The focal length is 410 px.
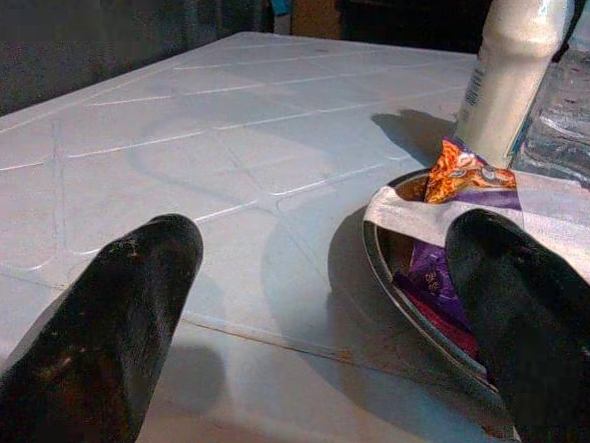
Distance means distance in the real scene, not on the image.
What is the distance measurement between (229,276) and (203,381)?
53 mm

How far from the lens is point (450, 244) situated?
0.102 metres

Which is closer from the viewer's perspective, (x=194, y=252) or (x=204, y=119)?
(x=194, y=252)

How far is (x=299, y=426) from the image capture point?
0.129 meters

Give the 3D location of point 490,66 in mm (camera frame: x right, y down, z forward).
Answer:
(117, -93, 241)

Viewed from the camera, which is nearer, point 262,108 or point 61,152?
point 61,152

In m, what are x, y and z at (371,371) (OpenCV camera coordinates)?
(0.028, 0.054, 0.147)

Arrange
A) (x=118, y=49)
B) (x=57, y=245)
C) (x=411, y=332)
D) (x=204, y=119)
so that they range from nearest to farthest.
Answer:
(x=411, y=332), (x=57, y=245), (x=204, y=119), (x=118, y=49)

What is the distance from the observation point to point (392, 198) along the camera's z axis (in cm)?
19.9

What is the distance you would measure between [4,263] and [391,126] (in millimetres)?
314

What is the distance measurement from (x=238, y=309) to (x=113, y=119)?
251mm

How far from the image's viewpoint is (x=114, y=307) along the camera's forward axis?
6.3 cm

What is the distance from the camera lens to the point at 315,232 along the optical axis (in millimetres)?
218

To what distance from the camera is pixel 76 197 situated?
232 mm

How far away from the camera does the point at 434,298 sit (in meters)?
0.145

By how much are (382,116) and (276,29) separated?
0.675 m

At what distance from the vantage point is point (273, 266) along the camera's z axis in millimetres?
192

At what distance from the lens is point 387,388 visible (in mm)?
141

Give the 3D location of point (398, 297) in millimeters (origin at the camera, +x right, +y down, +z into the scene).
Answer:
(36, 26, 141)

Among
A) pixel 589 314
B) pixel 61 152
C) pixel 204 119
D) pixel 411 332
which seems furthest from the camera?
pixel 204 119

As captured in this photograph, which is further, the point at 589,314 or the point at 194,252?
the point at 194,252

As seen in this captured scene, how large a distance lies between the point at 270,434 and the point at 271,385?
0.016m
